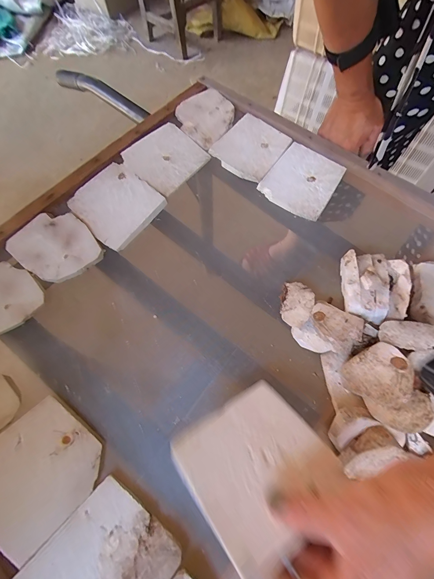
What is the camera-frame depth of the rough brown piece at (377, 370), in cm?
29.7
